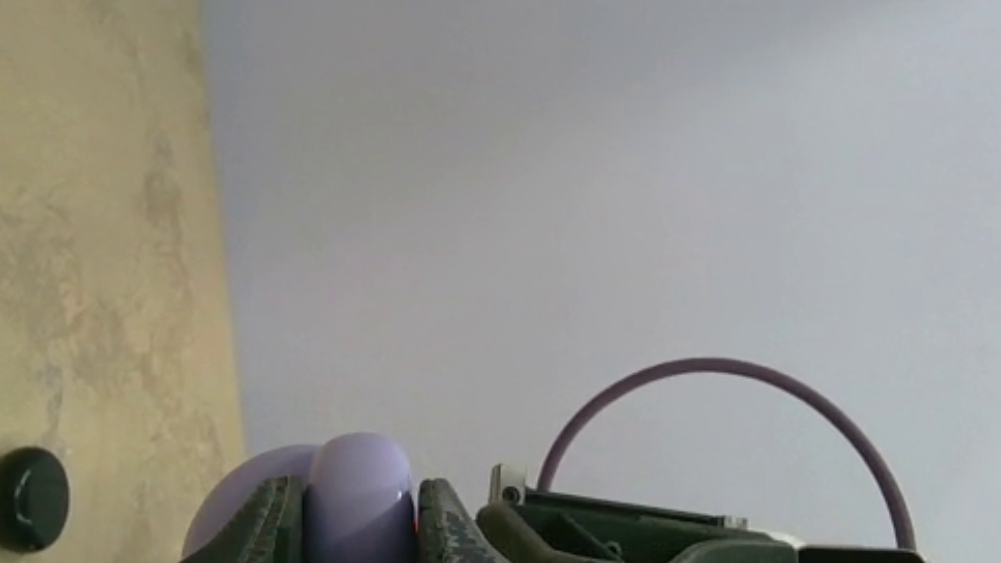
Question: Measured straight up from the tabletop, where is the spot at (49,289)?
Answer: Its height is 0.0 cm.

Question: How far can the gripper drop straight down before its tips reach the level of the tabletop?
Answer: I'd estimate 19.8 cm.

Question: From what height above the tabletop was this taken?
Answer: The camera is at 22.0 cm.

